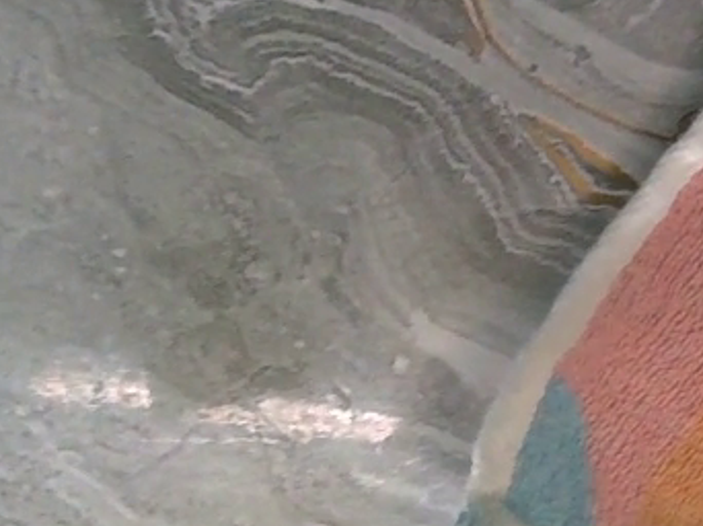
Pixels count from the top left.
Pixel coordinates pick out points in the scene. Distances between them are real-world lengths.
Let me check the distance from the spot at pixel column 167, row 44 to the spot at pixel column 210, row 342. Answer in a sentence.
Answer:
The spot at pixel column 210, row 342 lies at a distance from the spot at pixel column 167, row 44 of about 39 mm.
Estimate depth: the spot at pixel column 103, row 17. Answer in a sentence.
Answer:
The distance between the camera and the spot at pixel column 103, row 17 comes out to 99 mm.
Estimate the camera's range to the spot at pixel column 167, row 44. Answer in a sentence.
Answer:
The spot at pixel column 167, row 44 appears at a camera distance of 101 mm.
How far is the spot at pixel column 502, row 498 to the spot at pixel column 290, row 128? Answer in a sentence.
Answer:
The distance separating the spot at pixel column 502, row 498 and the spot at pixel column 290, row 128 is roughly 60 mm.
